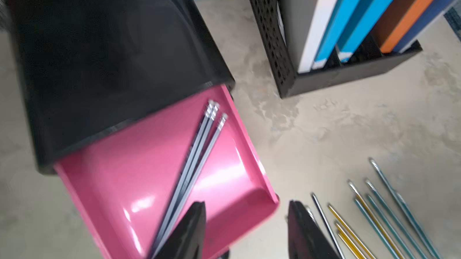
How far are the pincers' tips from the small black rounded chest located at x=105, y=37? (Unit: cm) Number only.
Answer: 20.6
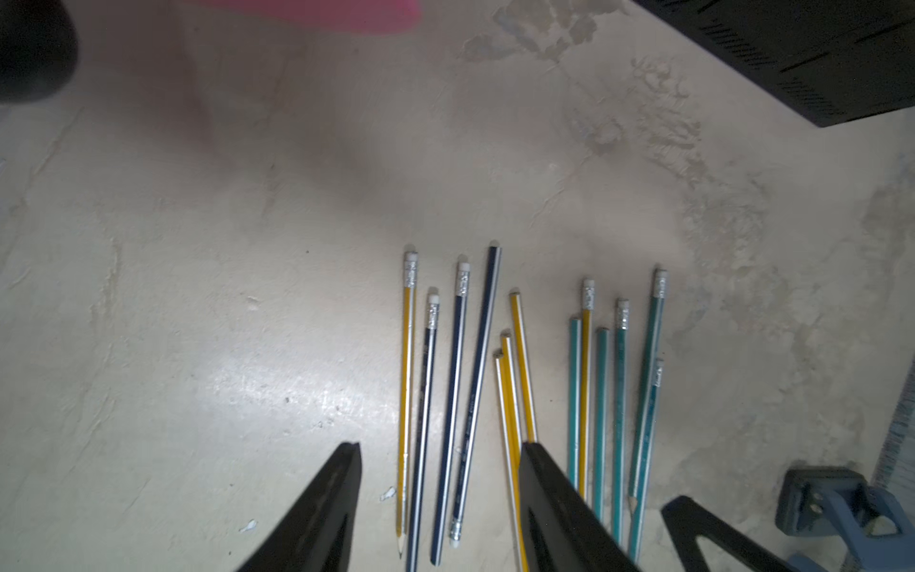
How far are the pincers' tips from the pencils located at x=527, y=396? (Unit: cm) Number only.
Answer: 12.9
